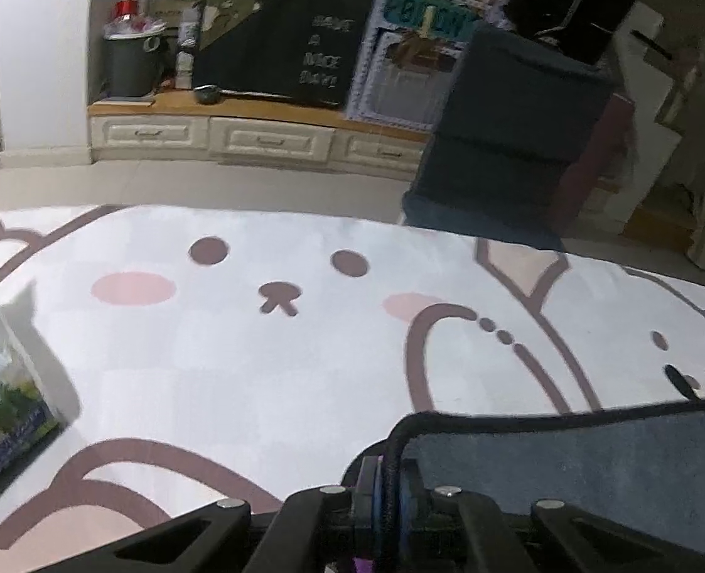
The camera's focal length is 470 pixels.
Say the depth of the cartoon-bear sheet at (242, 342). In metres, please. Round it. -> Looking through the camera, the cartoon-bear sheet at (242, 342) is about 0.23 metres away.
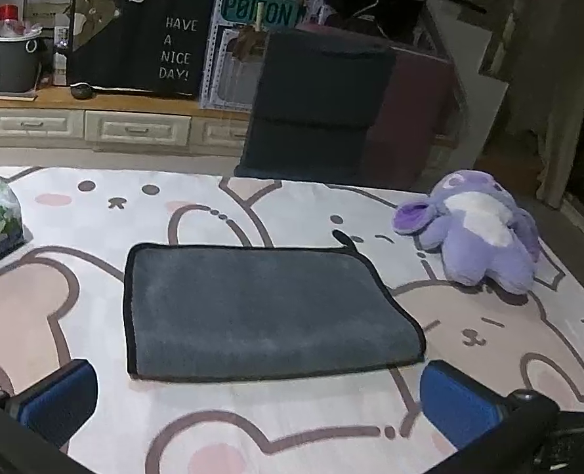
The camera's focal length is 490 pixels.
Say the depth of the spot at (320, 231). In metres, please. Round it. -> Looking through the camera, the spot at (320, 231) is about 0.66 metres away.
